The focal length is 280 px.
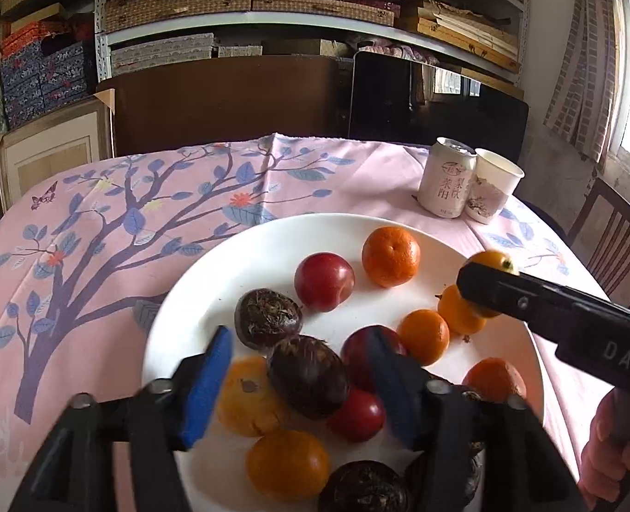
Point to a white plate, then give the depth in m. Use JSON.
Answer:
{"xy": [220, 281], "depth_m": 0.191}

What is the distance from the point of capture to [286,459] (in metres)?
0.093

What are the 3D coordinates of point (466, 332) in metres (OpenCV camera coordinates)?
(0.112, 0.055, 0.181)

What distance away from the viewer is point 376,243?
0.208 m

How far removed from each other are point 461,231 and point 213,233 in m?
0.282

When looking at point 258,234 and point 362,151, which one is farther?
point 362,151

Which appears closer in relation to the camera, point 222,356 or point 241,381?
point 222,356

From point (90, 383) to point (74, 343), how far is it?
40 millimetres

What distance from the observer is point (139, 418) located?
55 millimetres

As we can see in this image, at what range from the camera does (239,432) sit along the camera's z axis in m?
0.110

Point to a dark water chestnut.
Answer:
(307, 375)

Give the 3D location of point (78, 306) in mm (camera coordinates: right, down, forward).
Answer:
(-197, 42, 173)

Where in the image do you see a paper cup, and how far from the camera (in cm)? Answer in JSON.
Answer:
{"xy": [493, 186], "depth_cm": 29.4}

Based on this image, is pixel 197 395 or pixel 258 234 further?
pixel 258 234

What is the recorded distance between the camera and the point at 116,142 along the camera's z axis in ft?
2.595

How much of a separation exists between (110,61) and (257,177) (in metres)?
0.955

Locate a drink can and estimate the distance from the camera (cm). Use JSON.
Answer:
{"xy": [448, 177], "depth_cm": 29.6}

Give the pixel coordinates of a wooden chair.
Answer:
(612, 234)

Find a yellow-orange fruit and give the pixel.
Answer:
(493, 260)

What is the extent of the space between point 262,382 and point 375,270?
12.2 centimetres

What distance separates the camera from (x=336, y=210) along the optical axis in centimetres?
31.2

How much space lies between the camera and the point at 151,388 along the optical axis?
0.068 metres

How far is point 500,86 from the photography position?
957 millimetres
